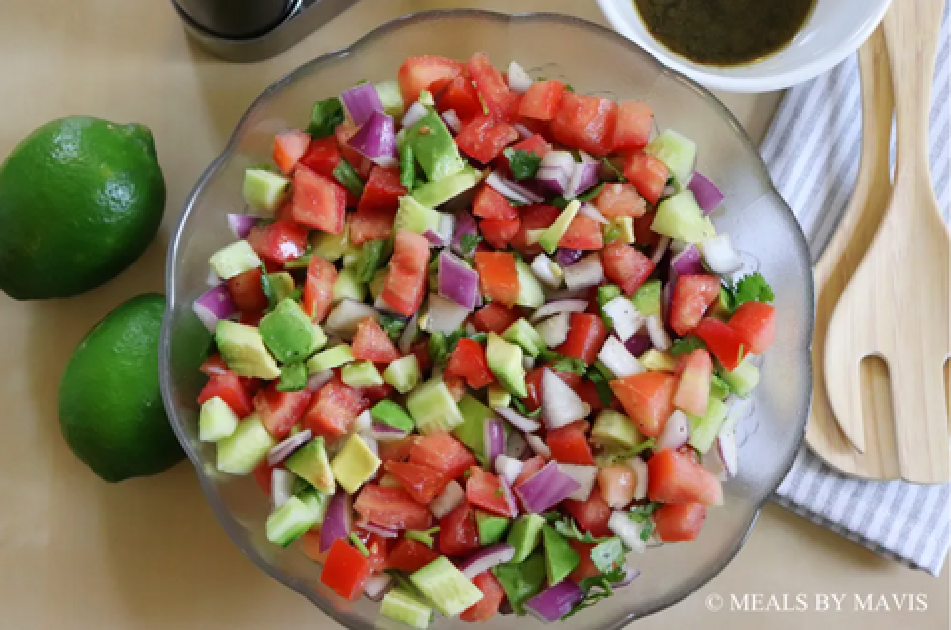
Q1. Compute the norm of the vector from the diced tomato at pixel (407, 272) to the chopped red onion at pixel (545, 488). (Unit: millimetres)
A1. 76

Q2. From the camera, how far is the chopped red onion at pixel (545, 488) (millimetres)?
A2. 379

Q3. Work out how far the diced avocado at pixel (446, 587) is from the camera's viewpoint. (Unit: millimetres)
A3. 373

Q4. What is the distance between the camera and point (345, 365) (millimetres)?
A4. 385

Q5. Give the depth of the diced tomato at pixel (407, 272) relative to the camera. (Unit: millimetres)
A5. 379

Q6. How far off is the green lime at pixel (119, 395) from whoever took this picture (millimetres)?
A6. 410

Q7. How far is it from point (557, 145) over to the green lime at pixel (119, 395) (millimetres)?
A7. 161

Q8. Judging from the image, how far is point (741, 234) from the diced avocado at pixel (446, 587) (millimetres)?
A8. 151

